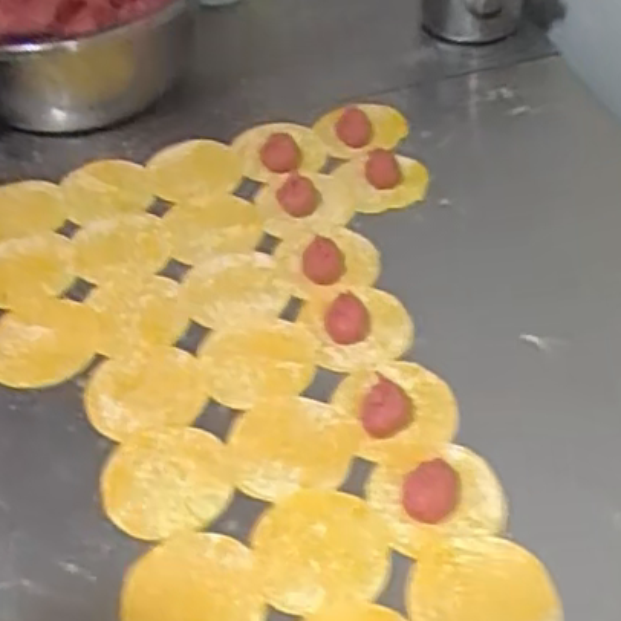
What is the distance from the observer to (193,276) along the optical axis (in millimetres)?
756

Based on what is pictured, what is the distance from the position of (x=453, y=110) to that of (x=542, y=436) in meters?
0.371

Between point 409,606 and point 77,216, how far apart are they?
0.442 meters

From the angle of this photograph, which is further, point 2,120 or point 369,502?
point 2,120

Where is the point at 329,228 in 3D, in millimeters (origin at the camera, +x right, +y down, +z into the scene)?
(16, -68, 779)

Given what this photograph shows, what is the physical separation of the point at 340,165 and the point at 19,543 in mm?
422

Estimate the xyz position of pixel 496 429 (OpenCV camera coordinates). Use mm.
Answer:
(132, 84, 671)

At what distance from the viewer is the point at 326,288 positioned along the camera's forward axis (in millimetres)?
725

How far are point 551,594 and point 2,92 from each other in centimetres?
64.6

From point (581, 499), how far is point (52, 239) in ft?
1.526

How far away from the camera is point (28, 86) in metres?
0.857

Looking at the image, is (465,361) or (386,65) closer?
(465,361)

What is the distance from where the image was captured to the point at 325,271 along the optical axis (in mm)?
739

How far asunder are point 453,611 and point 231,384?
223 mm

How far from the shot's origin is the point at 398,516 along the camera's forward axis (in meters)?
0.596

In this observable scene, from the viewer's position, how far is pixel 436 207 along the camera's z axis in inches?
30.86

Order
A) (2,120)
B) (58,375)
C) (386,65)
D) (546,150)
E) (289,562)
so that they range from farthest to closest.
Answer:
(386,65) > (2,120) > (546,150) > (58,375) > (289,562)

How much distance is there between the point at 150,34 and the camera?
819 mm

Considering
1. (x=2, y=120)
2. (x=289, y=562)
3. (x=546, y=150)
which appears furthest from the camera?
(x=2, y=120)

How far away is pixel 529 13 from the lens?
0.967 metres

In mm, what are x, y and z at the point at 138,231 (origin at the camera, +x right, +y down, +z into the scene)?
(-145, -67, 790)

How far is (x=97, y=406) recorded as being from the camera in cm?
66.8

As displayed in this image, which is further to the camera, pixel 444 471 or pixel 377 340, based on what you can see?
pixel 377 340
